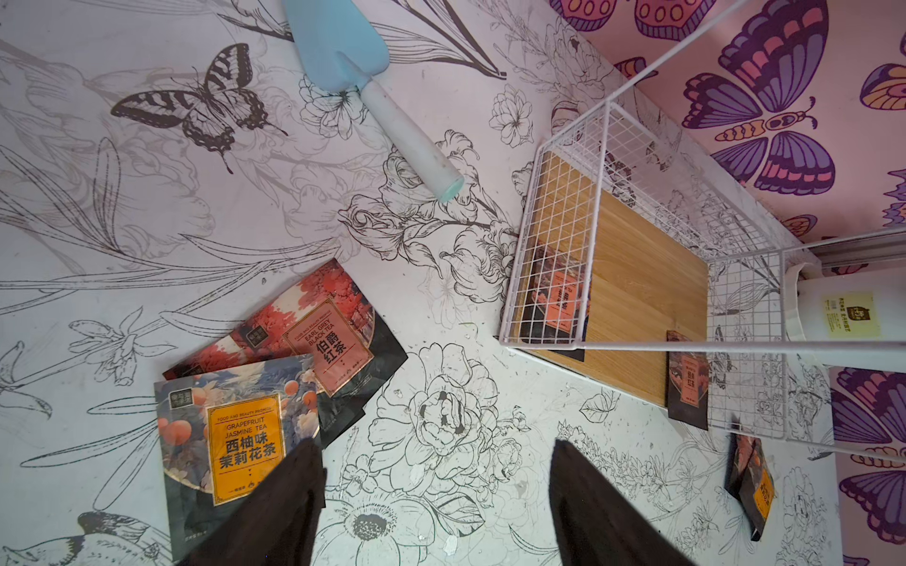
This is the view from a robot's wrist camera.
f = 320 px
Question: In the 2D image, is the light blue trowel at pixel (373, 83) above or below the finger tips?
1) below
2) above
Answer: 2

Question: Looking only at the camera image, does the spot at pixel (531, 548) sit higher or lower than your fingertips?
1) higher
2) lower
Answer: 2

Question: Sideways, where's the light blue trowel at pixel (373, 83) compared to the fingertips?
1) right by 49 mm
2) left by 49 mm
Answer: 2

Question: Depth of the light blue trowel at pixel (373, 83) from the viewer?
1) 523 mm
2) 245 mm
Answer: 2

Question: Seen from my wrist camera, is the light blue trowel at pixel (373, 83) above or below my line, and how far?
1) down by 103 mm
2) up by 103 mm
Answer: 2

